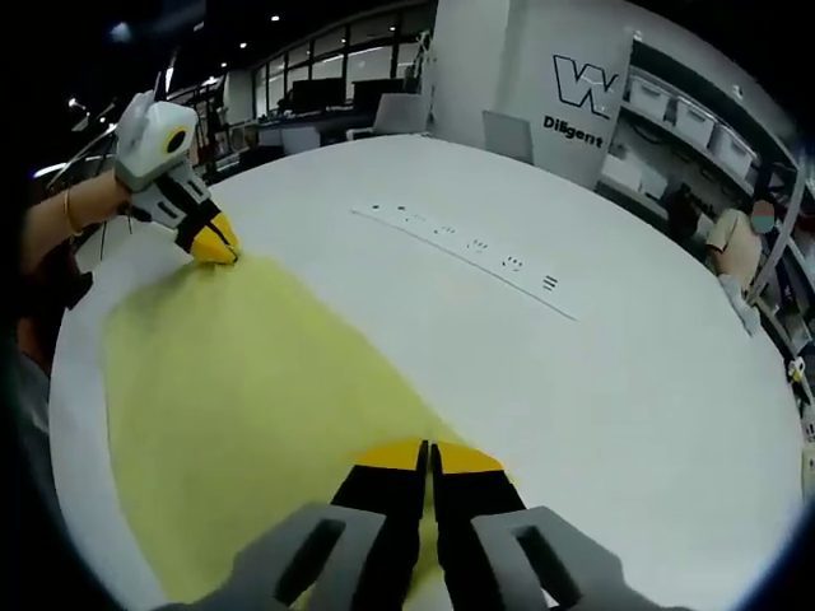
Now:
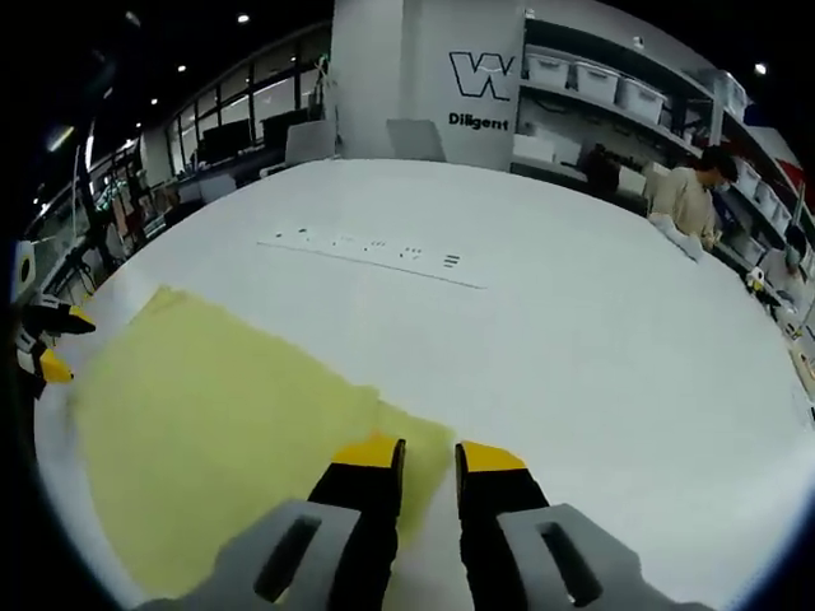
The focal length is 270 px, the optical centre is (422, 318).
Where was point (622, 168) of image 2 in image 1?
[701, 215]
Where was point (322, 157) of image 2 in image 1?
[412, 131]
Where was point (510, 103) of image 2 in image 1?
[608, 122]
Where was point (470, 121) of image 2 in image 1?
[564, 129]
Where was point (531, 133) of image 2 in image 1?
[622, 156]
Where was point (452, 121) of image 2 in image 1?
[547, 125]
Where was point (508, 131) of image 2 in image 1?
[601, 149]
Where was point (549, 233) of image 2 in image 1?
[634, 274]
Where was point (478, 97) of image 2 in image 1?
[576, 107]
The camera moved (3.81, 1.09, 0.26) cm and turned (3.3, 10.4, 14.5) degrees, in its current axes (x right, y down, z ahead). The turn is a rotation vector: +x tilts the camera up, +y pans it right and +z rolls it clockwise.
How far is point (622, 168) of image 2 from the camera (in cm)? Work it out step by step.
In image 1: (701, 215)
Lens distortion: too large to triangulate
Estimated depth ≈ 126.3 cm
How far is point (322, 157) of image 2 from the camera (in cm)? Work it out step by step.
In image 1: (412, 131)
Lens distortion: too large to triangulate
Estimated depth ≈ 174.1 cm
